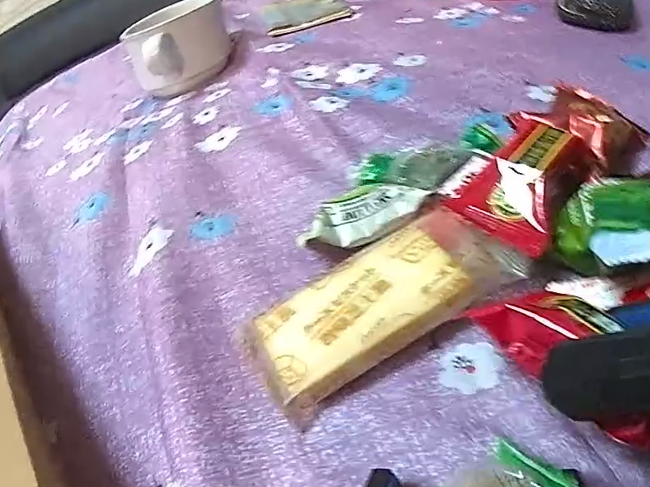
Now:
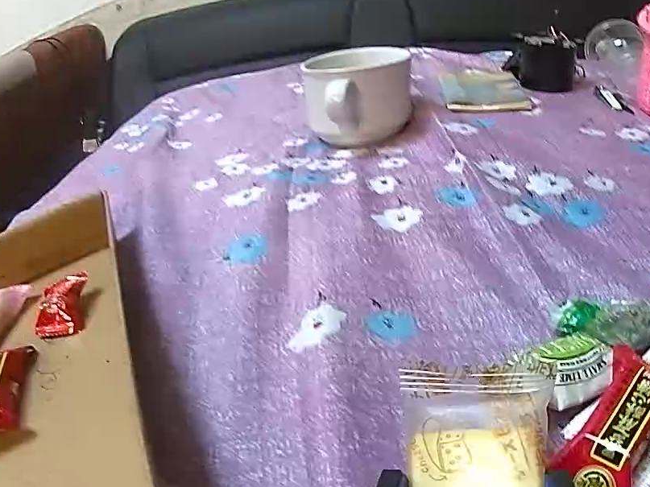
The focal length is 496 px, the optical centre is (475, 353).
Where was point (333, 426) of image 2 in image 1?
[163, 322]
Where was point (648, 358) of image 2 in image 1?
[444, 190]
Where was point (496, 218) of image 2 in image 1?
[305, 113]
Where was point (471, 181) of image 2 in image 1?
[283, 89]
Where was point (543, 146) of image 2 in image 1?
[357, 43]
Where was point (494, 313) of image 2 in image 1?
[303, 192]
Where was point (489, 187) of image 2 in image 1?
[298, 89]
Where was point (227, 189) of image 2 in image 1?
[73, 165]
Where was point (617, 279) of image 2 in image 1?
[421, 135]
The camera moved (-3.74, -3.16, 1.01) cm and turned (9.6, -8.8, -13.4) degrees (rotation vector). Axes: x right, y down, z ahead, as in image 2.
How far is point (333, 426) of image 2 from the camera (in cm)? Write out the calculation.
Match in image 1: (163, 322)
Lens distortion: too large to triangulate
Estimated depth ≈ 16.5 cm
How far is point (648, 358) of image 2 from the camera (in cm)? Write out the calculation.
Match in image 1: (444, 190)
Lens distortion: too large to triangulate
Estimated depth ≈ 18.4 cm
